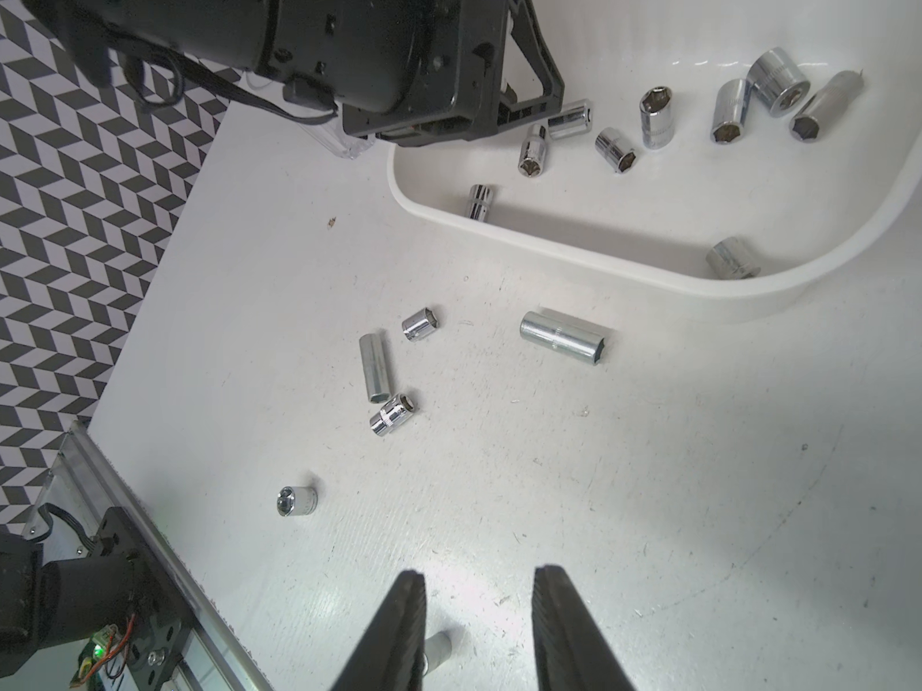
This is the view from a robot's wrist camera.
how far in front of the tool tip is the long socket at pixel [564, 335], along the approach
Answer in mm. 137 mm
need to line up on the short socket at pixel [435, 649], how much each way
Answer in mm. Left: 10 mm and down: 139 mm
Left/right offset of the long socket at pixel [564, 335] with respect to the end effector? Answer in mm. Right: 61 mm
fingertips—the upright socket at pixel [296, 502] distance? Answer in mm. 216 mm
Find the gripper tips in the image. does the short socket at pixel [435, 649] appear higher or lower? Lower
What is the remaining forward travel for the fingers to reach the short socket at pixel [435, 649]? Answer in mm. 60 mm
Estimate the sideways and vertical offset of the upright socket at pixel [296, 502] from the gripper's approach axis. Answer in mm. Left: 111 mm and down: 121 mm
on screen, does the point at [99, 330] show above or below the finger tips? Above
